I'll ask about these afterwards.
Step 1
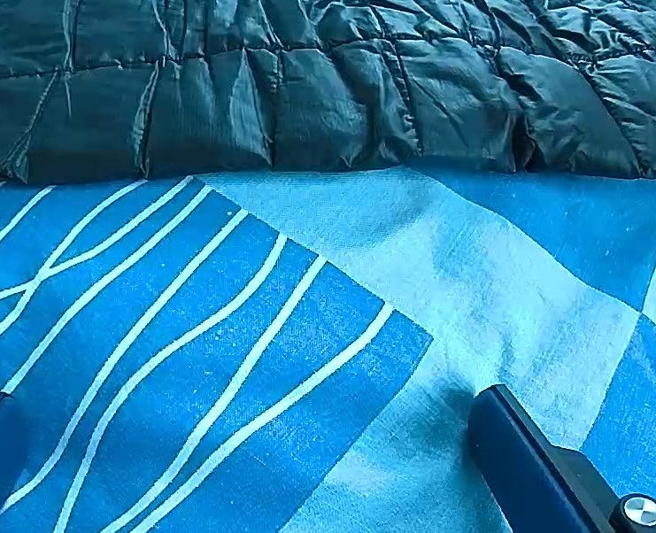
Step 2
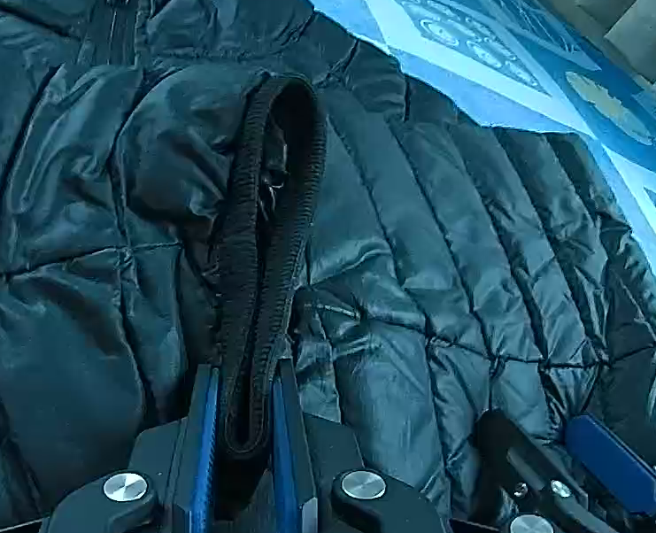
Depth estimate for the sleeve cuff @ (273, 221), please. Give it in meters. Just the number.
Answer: 0.156
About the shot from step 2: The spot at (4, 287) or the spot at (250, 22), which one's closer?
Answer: spot at (4, 287)
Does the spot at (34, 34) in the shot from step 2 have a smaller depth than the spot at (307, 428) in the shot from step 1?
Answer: no
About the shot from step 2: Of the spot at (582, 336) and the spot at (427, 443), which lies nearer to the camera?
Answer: spot at (427, 443)
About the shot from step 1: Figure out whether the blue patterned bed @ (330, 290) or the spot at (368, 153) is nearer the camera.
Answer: blue patterned bed @ (330, 290)
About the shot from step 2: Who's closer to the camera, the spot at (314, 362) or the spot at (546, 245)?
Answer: spot at (314, 362)
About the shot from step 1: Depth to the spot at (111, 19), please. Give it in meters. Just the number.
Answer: 0.174
